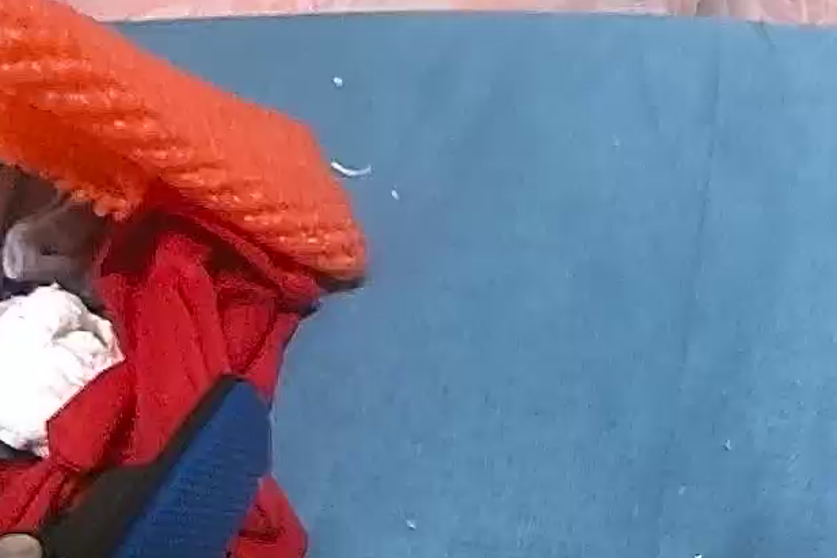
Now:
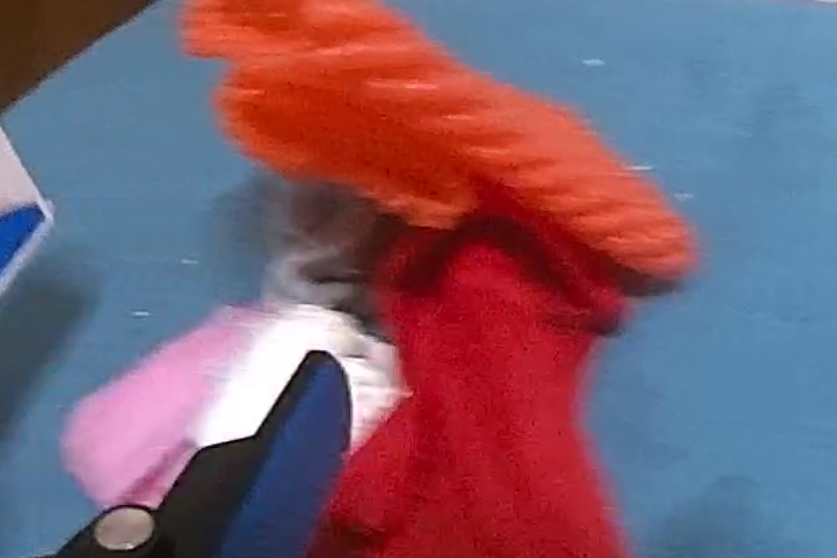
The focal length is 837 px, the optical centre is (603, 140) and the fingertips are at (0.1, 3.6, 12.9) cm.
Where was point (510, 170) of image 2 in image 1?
[176, 173]
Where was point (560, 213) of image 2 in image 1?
[226, 211]
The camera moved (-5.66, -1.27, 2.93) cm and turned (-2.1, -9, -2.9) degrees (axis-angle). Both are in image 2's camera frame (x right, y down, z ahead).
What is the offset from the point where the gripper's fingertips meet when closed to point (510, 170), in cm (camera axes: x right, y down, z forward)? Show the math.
Same point in image 1: (176, 173)
Lens distortion: too large to triangulate
Depth ≈ 19.6 cm
Right of the camera = (x − centre x) × depth ÷ focal length = (510 − 603) × 19.6 ÷ 837 = -2.2 cm
Down from the camera = (y − centre y) × depth ÷ focal length = (170 − 140) × 19.6 ÷ 837 = 0.7 cm
From the fingertips = (right, down, depth) − fingertips = (-2.2, 0.7, 19.6) − (0.1, 3.6, 12.9) = (-2.3, -2.9, 6.7) cm
Between the fingers? no
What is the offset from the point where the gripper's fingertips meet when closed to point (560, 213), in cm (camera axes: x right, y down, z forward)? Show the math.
Same point in image 1: (226, 211)
Lens distortion: too large to triangulate
Depth ≈ 20.8 cm
Right of the camera = (x − centre x) × depth ÷ focal length = (560 − 603) × 20.8 ÷ 837 = -1.1 cm
Down from the camera = (y − centre y) × depth ÷ focal length = (213 − 140) × 20.8 ÷ 837 = 1.8 cm
From the fingertips = (right, down, depth) − fingertips = (-1.1, 1.8, 20.8) − (0.1, 3.6, 12.9) = (-1.2, -1.8, 7.9) cm
Between the fingers? no
